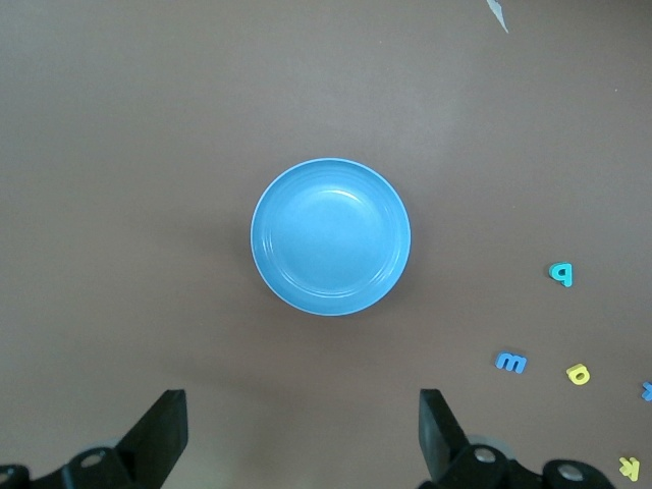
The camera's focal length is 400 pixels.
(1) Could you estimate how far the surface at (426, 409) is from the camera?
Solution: Approximately 14 centimeters.
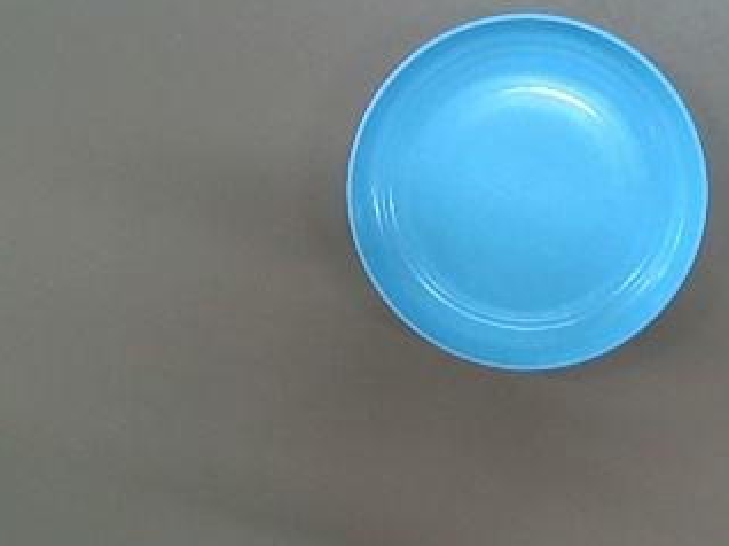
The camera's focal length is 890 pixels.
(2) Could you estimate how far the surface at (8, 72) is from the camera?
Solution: Approximately 54 centimeters.
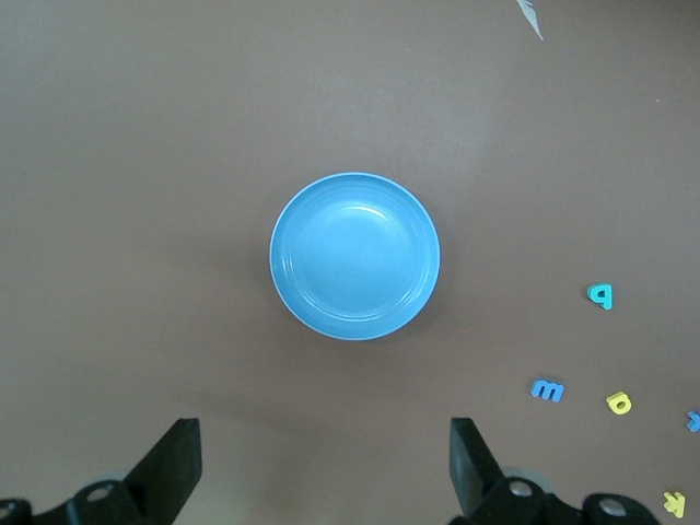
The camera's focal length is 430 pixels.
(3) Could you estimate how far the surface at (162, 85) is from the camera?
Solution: Approximately 49 centimeters.
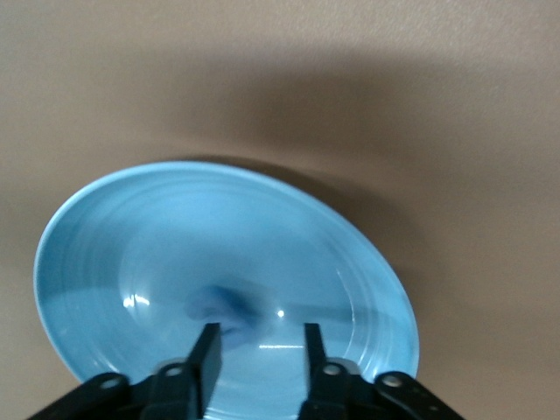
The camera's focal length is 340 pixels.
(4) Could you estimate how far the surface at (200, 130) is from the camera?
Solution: Approximately 15 centimeters.
